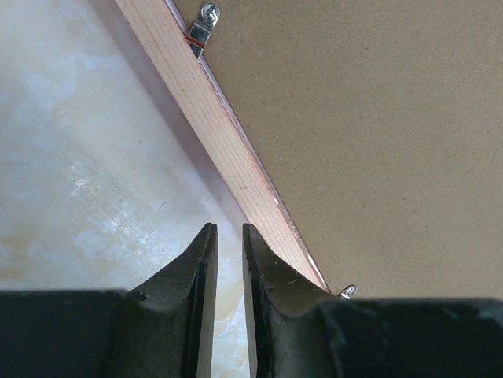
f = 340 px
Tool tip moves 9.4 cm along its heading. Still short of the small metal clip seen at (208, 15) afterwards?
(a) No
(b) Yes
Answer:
a
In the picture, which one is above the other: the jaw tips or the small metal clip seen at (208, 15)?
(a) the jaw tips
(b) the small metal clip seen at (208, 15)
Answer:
b
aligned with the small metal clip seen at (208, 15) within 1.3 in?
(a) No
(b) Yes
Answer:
a
